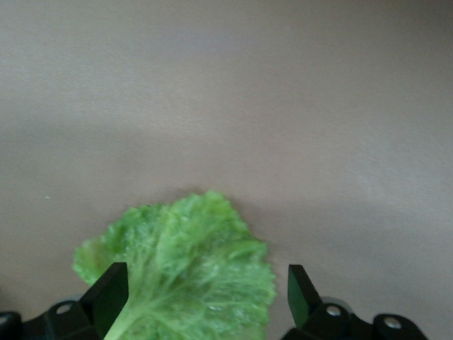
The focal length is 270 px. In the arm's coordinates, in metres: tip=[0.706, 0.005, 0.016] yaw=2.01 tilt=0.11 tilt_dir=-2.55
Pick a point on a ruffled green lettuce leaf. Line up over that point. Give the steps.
Ruffled green lettuce leaf: at (187, 262)
Going straight down, the gripper lands at: (211, 266)
Error right in the picture ≈ -0.014 m
Error up in the picture ≈ 0.003 m
Picture right, in the arm's axes = (cos(yaw), sin(yaw)) = (cos(2.01), sin(2.01)) = (-0.425, 0.905)
Picture up, in the arm's axes = (-sin(yaw), cos(yaw)) = (-0.905, -0.425)
Move = error right × picture right + error up × picture up = -0.014 × (-0.425, 0.905) + 0.003 × (-0.905, -0.425) = (0.003, -0.014) m
Goal = tip + move = (0.706, 0.005) + (0.003, -0.014) = (0.709, -0.009) m
Distance to move = √(0.003² + (-0.014)²) = 0.014 m
Lined up already (within 0.02 m)? 0.014 < 0.02, so yes
